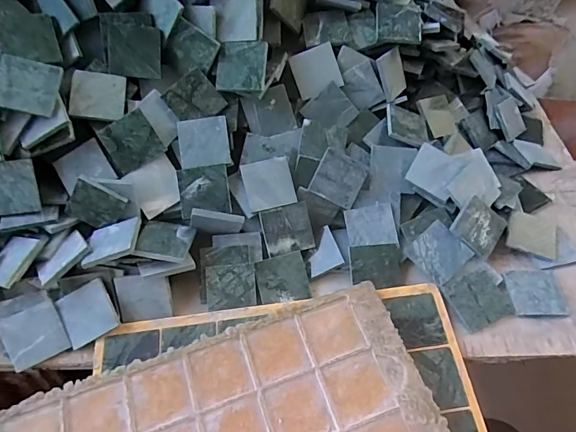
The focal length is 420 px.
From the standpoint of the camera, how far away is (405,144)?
0.44 metres

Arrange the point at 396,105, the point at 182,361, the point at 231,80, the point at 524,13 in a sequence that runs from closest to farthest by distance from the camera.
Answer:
the point at 182,361 < the point at 231,80 < the point at 396,105 < the point at 524,13

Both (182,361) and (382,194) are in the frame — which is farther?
(382,194)

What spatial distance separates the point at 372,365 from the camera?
356 millimetres

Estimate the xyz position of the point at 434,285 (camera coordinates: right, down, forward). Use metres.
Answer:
(0.141, 0.067, 0.402)

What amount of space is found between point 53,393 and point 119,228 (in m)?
0.15

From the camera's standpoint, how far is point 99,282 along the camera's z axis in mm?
378

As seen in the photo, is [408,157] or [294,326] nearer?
[294,326]

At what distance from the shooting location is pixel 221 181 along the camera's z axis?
408mm

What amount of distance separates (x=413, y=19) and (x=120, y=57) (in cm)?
30.8

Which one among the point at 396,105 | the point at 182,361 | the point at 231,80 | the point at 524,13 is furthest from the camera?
the point at 524,13

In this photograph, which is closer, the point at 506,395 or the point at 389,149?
the point at 389,149

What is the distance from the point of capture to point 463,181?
423 millimetres

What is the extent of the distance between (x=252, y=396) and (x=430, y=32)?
419 millimetres

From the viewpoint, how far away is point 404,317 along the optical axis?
0.39 metres

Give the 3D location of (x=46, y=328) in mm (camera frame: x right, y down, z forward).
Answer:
(-215, 100, 372)

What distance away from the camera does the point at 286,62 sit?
1.443ft

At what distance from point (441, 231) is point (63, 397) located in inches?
14.51

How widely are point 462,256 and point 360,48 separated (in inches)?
9.51

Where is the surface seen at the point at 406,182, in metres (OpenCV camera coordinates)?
(0.123, -0.034, 0.436)

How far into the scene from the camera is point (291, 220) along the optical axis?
1.375 ft

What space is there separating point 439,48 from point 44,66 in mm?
402

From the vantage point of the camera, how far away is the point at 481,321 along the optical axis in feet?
1.26
